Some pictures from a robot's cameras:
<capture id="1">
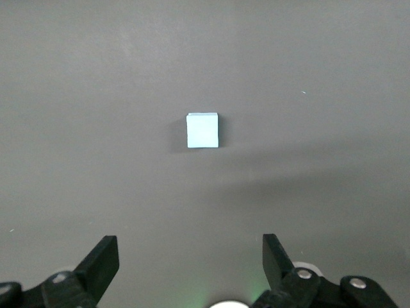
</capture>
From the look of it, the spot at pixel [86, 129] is 51.4cm from the camera.
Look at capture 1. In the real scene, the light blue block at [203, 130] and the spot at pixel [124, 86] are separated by 18.3cm, point to point.
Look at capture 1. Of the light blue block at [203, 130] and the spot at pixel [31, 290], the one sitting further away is the light blue block at [203, 130].
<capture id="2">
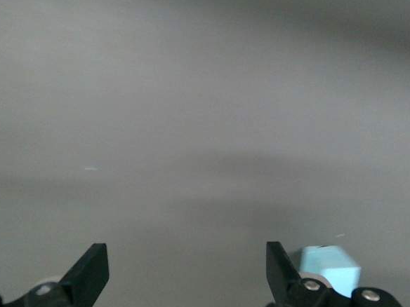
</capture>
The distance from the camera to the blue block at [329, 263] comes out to 42.6cm.
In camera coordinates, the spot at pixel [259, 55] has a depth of 38.7cm.
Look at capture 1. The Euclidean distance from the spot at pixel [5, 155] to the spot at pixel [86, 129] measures 18.8cm.
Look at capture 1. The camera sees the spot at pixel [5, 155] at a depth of 52.6cm.
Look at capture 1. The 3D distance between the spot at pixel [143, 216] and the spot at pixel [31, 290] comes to 46.4cm.
